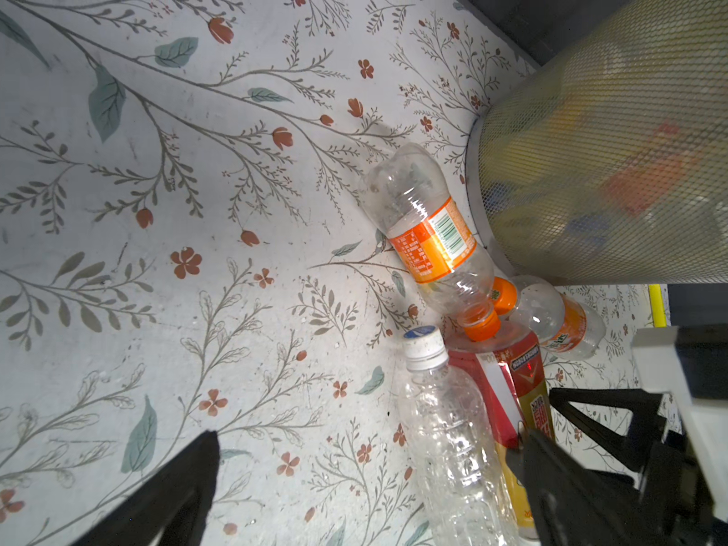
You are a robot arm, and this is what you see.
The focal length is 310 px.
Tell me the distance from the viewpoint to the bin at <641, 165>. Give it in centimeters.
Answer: 20.1 centimeters
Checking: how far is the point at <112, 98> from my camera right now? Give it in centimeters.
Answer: 17.6 centimeters
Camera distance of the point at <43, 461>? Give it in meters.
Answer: 0.147 meters
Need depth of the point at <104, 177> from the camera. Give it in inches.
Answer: 6.7 inches
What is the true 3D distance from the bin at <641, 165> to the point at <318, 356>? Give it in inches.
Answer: 9.9 inches
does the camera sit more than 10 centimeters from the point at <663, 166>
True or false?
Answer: true
